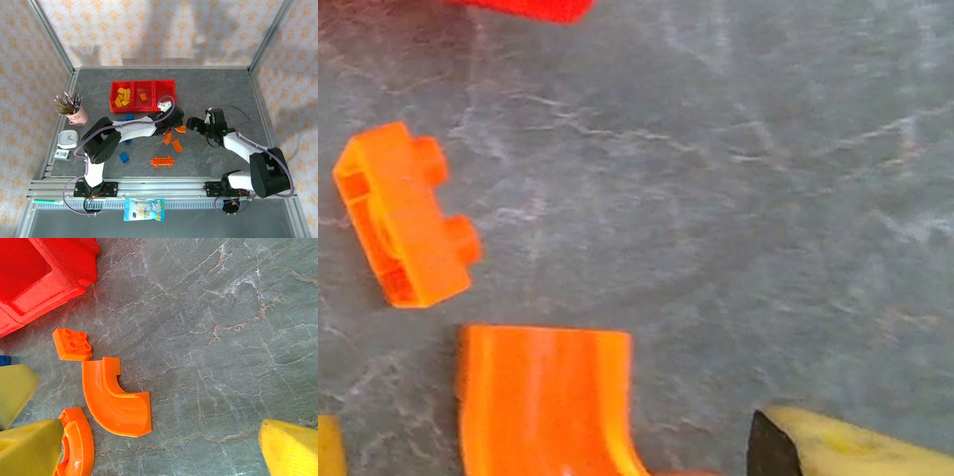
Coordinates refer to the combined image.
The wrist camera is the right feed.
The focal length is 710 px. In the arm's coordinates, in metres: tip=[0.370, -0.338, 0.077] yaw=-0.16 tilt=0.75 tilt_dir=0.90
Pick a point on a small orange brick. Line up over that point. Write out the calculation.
Small orange brick: pixel (404, 213)
Spot straight below the gripper: (425, 403)
Gap right in the image ≈ -0.013 m
Gap up in the image ≈ 0.035 m
Image right, in the arm's axes = (cos(yaw), sin(yaw)) = (cos(-0.16), sin(-0.16)) = (0.987, -0.159)
Image up, in the arm's axes = (-sin(yaw), cos(yaw)) = (0.159, 0.987)
Move = gap right * image right + gap up * image up = -0.013 * (0.987, -0.159) + 0.035 * (0.159, 0.987) = (-0.007, 0.037) m
New position = tip + move = (0.370, -0.338) + (-0.007, 0.037) = (0.363, -0.301) m
Length of the move = sqrt((-0.007)^2 + 0.037^2) = 0.038 m
Already lined up (within 0.02 m)? 0.038 >= 0.02, so no
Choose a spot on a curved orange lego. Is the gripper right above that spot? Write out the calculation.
Curved orange lego: pixel (569, 473)
Spot straight below the gripper: (425, 403)
Gap right in the image ≈ 0.027 m
Gap up in the image ≈ -0.014 m
Image right, in the arm's axes = (cos(yaw), sin(yaw)) = (cos(-0.16), sin(-0.16)) = (0.987, -0.159)
Image up, in the arm's axes = (-sin(yaw), cos(yaw)) = (0.159, 0.987)
Move = gap right * image right + gap up * image up = 0.027 * (0.987, -0.159) + (-0.014) * (0.159, 0.987) = (0.024, -0.018) m
New position = tip + move = (0.370, -0.338) + (0.024, -0.018) = (0.394, -0.356) m
Length of the move = sqrt(0.024^2 + (-0.018)^2) = 0.030 m
Lined up (within 0.02 m)? 0.030 >= 0.02, so no
